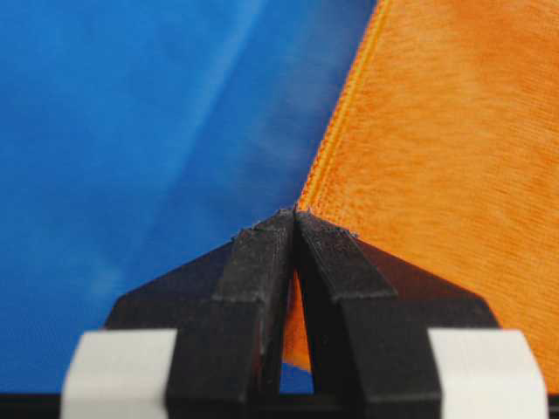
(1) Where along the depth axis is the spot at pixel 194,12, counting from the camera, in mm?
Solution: It's 234 mm away.
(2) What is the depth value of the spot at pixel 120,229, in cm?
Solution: The depth is 20.7 cm.
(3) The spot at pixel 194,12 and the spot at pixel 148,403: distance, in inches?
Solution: Straight line: 7.9 in.
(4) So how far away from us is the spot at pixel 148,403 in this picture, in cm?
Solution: The camera is 6.3 cm from the spot at pixel 148,403.
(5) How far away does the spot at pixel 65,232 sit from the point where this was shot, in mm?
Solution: Roughly 207 mm from the viewpoint.
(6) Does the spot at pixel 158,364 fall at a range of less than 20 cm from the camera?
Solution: yes
